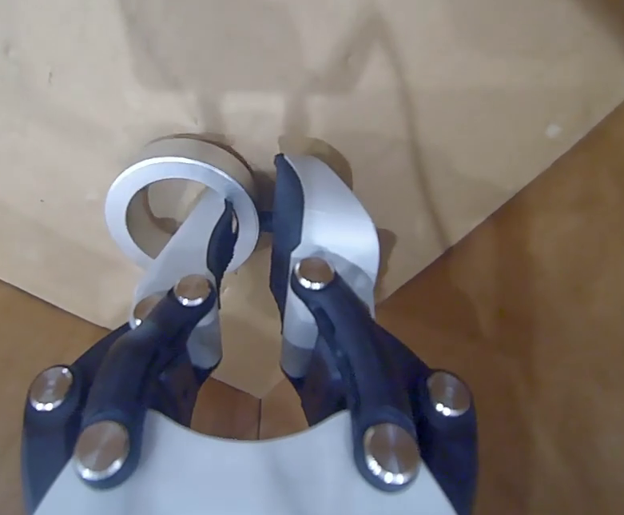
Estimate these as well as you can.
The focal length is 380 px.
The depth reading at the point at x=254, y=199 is 11.8 centimeters.
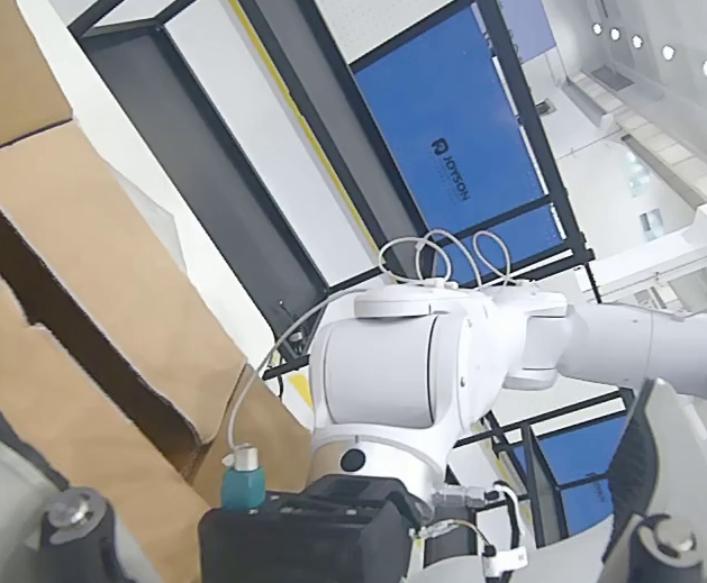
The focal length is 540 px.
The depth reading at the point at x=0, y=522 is 7.4 centimeters.
